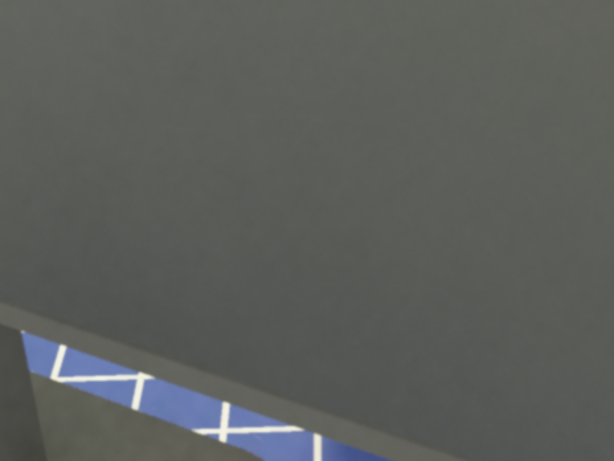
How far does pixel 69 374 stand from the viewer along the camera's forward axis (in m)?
0.571

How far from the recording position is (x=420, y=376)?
314 millimetres

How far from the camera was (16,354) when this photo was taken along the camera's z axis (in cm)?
45.7

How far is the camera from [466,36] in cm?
26.2

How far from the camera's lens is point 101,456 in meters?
0.505

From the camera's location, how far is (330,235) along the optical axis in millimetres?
308

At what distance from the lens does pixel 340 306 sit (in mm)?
317

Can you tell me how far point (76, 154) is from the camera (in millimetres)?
343
